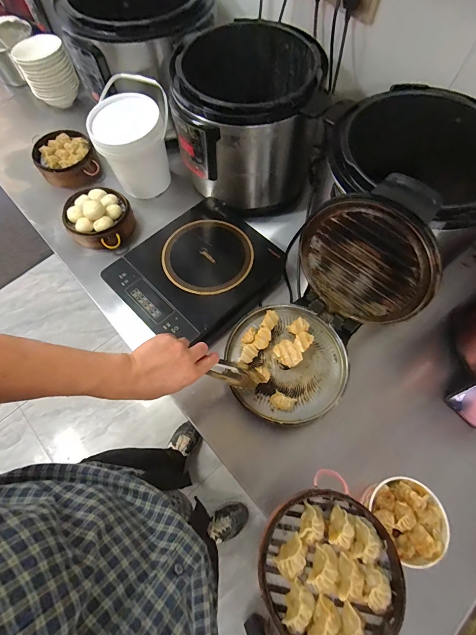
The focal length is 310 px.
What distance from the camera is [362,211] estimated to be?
1.632 feet

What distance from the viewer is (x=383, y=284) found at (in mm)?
537

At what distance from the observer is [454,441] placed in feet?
2.10

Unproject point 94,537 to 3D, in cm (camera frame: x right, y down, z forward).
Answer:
(-12.8, 19.7, 27.8)

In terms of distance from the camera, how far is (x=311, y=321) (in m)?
0.68

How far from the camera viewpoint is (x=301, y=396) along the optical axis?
24.21 inches

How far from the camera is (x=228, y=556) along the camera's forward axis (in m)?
1.17

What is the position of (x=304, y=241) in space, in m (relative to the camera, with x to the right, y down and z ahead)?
(0.129, -0.147, 0.603)

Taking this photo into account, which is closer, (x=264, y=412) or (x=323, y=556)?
(x=323, y=556)

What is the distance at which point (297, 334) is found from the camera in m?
0.64

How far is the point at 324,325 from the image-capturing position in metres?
0.67

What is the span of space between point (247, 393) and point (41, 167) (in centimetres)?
85.6

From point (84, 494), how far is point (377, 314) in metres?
0.53

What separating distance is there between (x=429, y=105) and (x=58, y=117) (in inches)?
49.35

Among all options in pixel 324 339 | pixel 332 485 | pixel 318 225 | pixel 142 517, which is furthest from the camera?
pixel 324 339

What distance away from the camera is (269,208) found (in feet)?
2.81

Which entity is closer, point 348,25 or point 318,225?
point 318,225

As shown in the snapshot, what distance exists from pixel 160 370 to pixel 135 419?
1.13 m

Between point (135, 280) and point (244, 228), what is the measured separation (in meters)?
0.37

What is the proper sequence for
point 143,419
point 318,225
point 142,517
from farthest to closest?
point 143,419 > point 318,225 > point 142,517

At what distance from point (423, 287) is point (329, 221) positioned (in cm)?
18.7

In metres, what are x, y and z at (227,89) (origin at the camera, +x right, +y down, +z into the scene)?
(-0.025, -0.571, 0.778)
